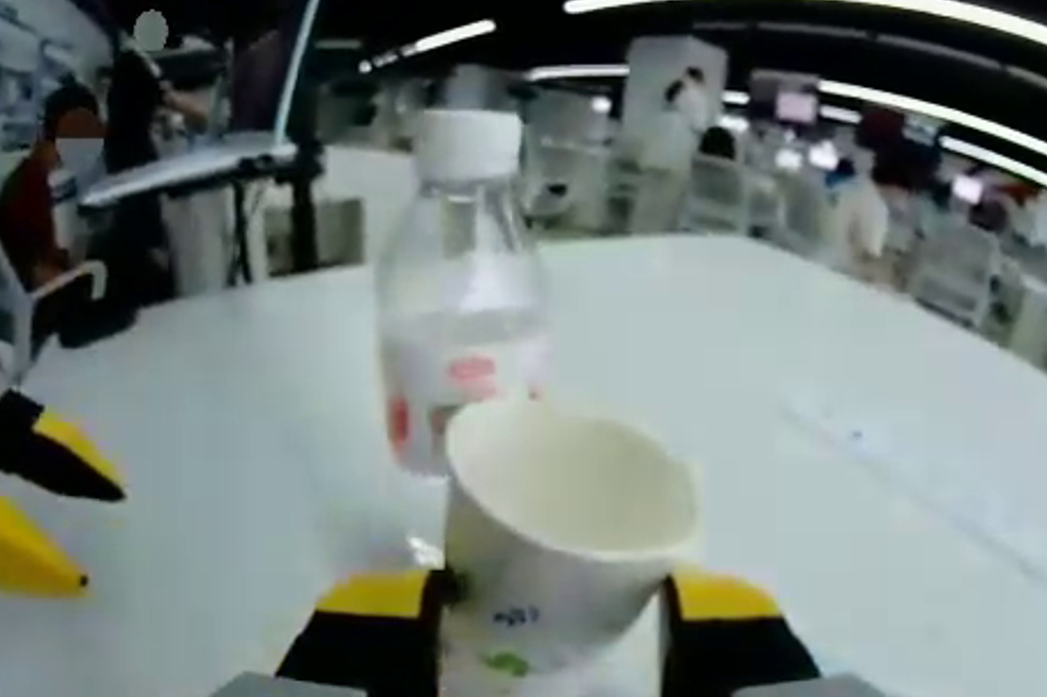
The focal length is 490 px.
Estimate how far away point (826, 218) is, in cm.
190.2
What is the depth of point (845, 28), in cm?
307.3
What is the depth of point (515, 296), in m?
0.142
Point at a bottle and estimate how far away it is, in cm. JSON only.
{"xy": [455, 317], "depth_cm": 13.6}
